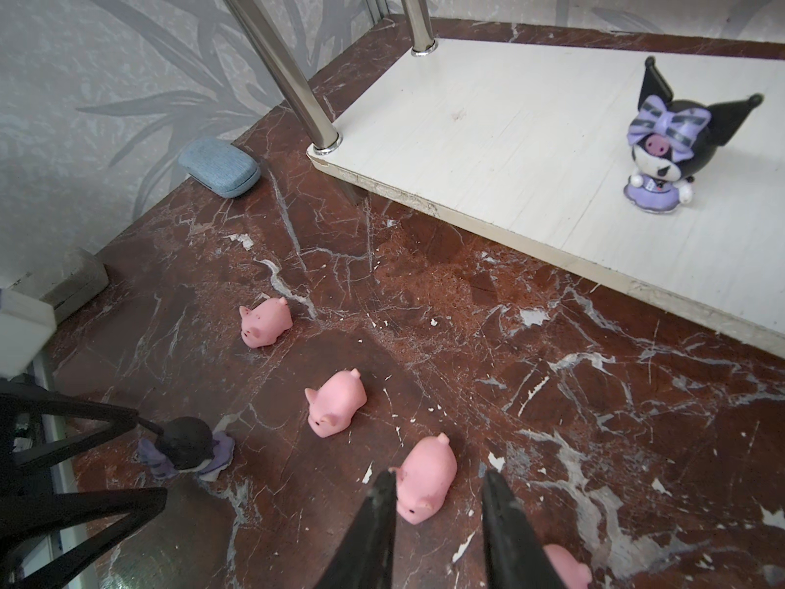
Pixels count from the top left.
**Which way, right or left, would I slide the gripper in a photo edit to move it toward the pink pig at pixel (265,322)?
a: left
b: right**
a

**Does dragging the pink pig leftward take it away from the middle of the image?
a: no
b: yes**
b

